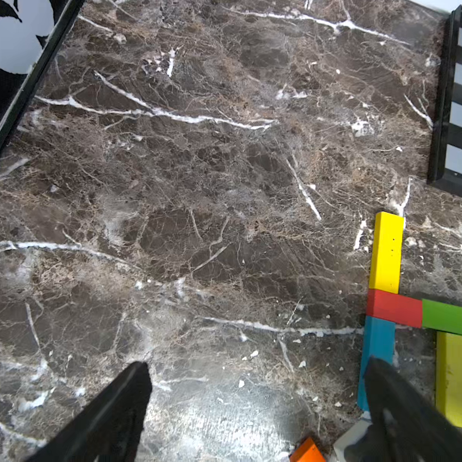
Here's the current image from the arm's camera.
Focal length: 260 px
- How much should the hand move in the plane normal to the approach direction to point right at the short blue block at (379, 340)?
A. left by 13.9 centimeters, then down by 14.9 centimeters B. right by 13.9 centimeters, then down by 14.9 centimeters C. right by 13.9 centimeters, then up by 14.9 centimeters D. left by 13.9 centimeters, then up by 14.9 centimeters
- B. right by 13.9 centimeters, then down by 14.9 centimeters
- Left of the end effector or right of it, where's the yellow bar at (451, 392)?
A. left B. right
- B. right
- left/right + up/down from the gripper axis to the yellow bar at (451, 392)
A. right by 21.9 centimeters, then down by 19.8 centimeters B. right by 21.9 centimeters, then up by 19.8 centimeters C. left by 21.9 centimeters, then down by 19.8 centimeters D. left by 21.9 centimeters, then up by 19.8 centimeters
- A. right by 21.9 centimeters, then down by 19.8 centimeters
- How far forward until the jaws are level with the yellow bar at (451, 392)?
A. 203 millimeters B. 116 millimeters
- B. 116 millimeters
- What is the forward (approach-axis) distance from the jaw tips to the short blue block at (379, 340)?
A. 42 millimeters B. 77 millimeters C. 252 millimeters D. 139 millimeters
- D. 139 millimeters
